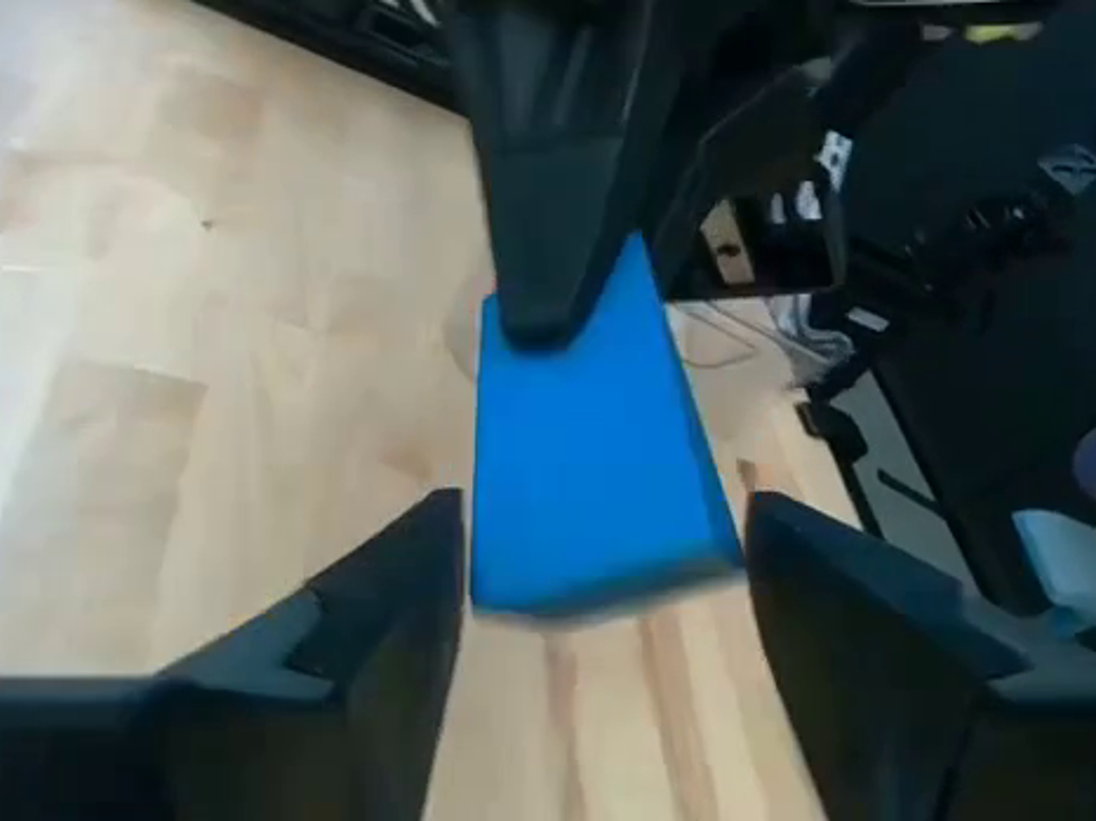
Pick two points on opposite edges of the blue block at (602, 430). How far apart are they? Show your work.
True span ≈ 3.1 cm
Opposite edges: (476, 472), (691, 402)
Span in the image = √((691 - 476)² + (472 - 402)²) = 226 px
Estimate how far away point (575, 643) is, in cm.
30.6
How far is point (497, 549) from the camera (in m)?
0.098
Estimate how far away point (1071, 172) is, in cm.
65.3
